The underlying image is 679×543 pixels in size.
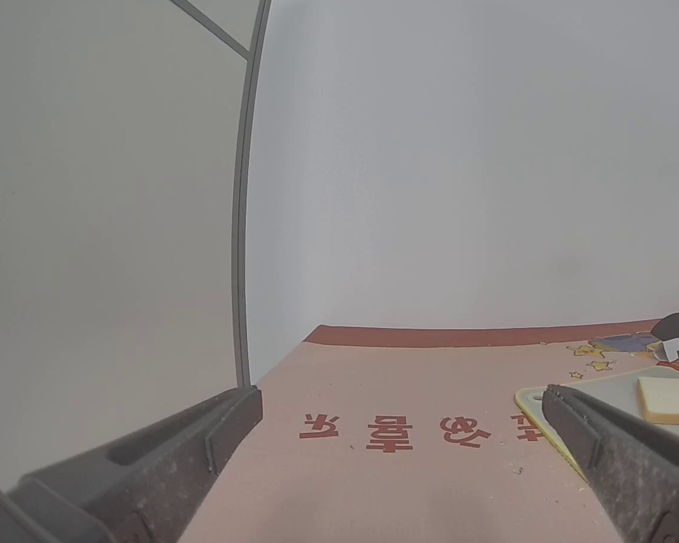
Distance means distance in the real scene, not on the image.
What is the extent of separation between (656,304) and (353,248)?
753 mm

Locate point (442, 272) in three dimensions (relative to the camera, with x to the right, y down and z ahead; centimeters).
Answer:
(20.9, 0.4, 61.3)

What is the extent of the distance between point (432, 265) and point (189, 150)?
0.488 meters

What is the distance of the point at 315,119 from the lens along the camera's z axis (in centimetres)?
64.0

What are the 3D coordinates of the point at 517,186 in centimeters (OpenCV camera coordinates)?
(37.0, -17.7, 56.4)

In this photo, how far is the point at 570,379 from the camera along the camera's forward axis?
322 millimetres

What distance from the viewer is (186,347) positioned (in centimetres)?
29.1

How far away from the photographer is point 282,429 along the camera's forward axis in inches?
11.12

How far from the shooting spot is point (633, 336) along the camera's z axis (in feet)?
1.385

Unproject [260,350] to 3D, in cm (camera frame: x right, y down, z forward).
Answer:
(-18.2, 18.0, 70.8)

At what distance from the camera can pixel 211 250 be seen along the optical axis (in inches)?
12.58

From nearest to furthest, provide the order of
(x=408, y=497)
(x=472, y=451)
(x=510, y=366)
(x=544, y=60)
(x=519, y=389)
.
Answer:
(x=408, y=497)
(x=472, y=451)
(x=519, y=389)
(x=510, y=366)
(x=544, y=60)

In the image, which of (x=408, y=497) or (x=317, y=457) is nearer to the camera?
(x=408, y=497)

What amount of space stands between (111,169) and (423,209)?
535mm

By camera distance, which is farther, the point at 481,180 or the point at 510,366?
the point at 481,180

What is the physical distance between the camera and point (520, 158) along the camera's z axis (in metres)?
0.557

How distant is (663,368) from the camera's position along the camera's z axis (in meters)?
0.279

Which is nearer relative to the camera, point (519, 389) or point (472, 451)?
point (472, 451)

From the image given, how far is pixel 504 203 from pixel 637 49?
626mm

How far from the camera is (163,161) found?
254mm

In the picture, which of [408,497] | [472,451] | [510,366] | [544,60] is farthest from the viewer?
[544,60]

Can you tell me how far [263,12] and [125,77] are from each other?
238 mm

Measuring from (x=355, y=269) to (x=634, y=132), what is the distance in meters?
0.755
